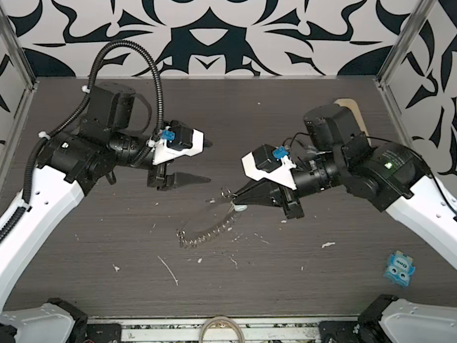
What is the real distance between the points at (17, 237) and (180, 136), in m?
0.237
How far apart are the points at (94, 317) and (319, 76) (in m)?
0.974
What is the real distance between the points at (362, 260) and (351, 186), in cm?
46.8
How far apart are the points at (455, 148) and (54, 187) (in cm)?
96.7
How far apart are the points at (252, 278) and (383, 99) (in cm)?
74.3
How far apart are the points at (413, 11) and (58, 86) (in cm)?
110.8
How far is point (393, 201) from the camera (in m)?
0.477
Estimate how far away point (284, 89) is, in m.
1.246
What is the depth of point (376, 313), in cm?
65.7
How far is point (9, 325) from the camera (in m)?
0.468
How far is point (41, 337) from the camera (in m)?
0.575
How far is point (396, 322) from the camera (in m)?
0.614
